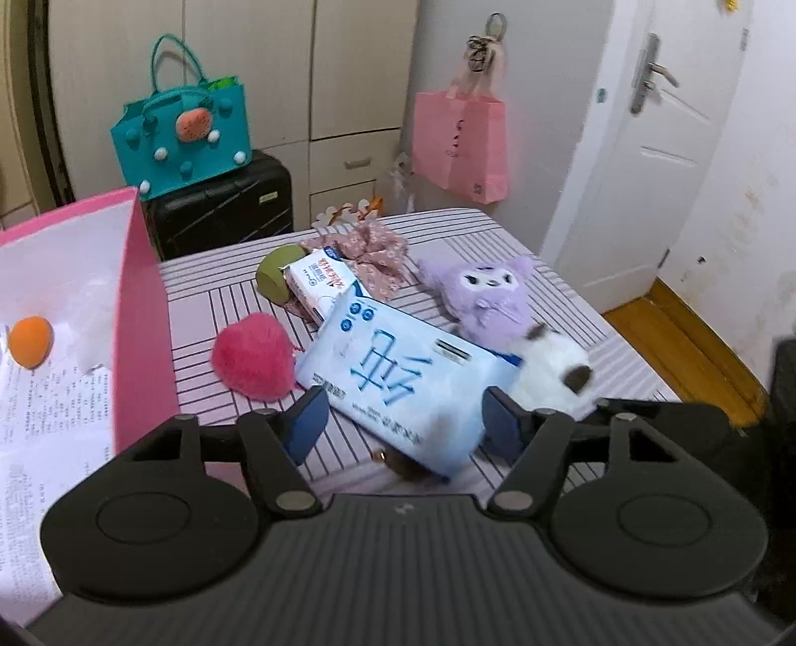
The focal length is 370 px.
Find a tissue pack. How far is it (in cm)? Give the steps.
Location: (398, 383)
Edge pixels: (370, 434), (432, 324)
Apparent size = sqrt((432 - 370)^2 + (434 - 324)^2) = 126 px
Real size ≈ 7.4 cm
Depth = focal length * real size / apparent size = 370 * 7.4 / 126 = 21.7 cm
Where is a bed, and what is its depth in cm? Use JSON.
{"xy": [224, 293], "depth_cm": 29.4}
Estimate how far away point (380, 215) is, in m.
1.221
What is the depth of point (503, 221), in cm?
91.5
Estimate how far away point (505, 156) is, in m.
0.808
